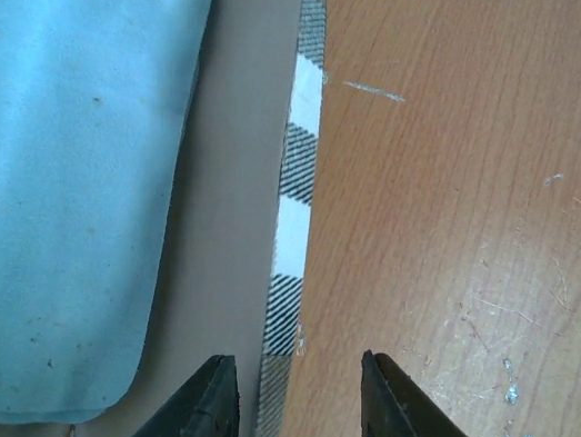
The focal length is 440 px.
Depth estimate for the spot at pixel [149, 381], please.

About 11.4cm.

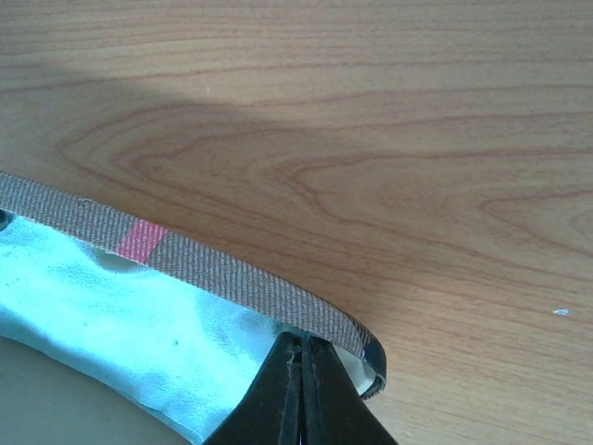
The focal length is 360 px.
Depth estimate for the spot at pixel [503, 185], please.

About 12.4cm.

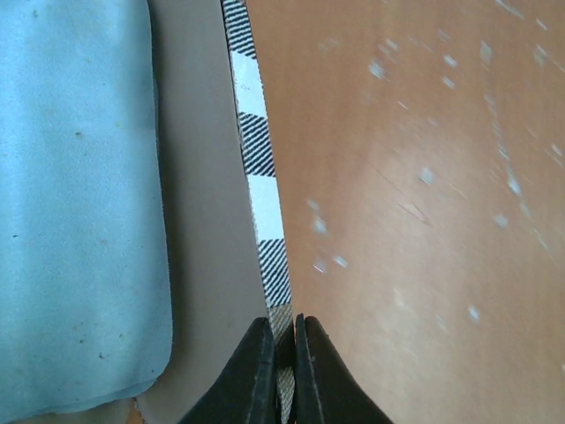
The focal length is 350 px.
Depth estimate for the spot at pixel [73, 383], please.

About 9.7cm.

